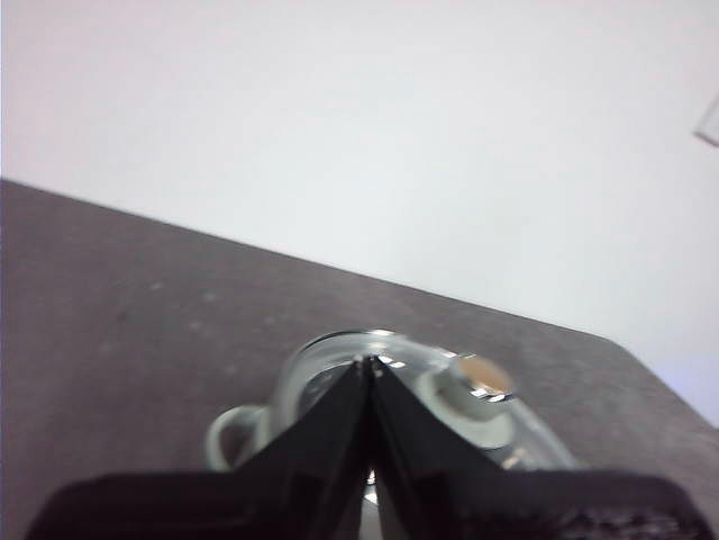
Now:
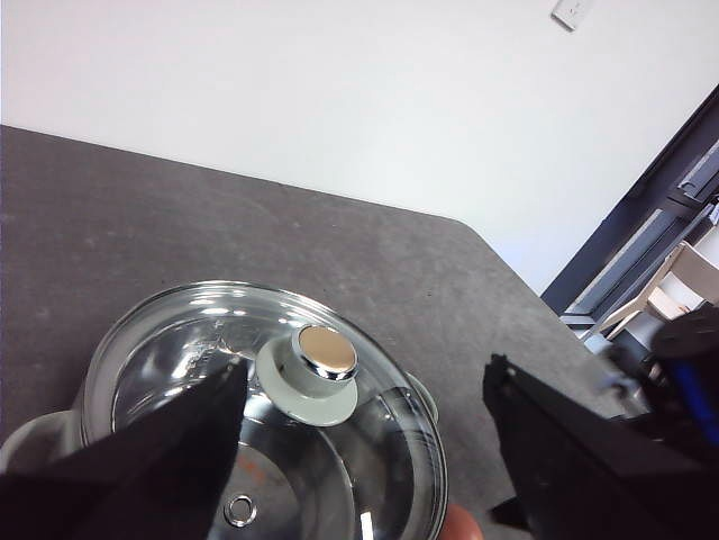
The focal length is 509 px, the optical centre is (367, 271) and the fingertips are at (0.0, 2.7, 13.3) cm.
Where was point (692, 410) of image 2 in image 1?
out of view
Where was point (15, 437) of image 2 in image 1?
[215, 426]
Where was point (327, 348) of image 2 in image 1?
[483, 375]
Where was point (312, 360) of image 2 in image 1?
[470, 383]
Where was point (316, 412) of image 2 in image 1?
[474, 433]
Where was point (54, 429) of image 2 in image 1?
[249, 421]
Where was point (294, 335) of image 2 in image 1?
[452, 362]
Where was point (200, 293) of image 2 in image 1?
[364, 341]
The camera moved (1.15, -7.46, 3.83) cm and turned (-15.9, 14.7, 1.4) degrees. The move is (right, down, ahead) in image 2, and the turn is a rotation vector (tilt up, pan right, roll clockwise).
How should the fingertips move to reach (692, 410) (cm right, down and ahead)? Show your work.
In image 1: out of view, so can't triangulate
Depth ≈ 29.3 cm
Right of the camera = (x - centre x) × depth / focal length = (692 - 367) × 29.3 / 509 = 18.7 cm
Down from the camera = (y - centre y) × depth / focal length = (410 - 271) × 29.3 / 509 = 8.0 cm
Offset = (right, down, depth) - fingertips = (18.7, 8.0, 29.3) - (0.0, 2.7, 13.3) = (18.7, 5.3, 16.0) cm
If I closed now, would that point be between the fingertips? no
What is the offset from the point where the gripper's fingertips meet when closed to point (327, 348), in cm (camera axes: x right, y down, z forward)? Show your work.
In image 1: (483, 375)
Lens distortion: small
With the camera's turn undone = (483, 375) rotated by (15.9, -14.7, -1.4) degrees = (350, 230)
Parallax in y = 230 - 348 = -118 px
Pixels from centre = 230 - 271 = -41 px
Depth = (focal length × move down - pixels from centre × move ahead) / parallax = (509 × (-7.46) - (-41) × 3.83) / (-118) = (-3797.14 - (-157.03)) / (-118) = -3640.11 / (-118) = 30.8 cm
Right of the camera = (x - centre x) × depth / focal length = (327 - 367) × 30.8 / 509 = -2.4 cm
Down from the camera = (y - centre y) × depth / focal length = (348 - 271) × 30.8 / 509 = 4.7 cm
Offset = (right, down, depth) - fingertips = (-2.4, 4.7, 30.8) - (0.0, 2.7, 13.3) = (-2.4, 2.0, 17.5) cm
If I closed now, would that point be between the fingertips? no
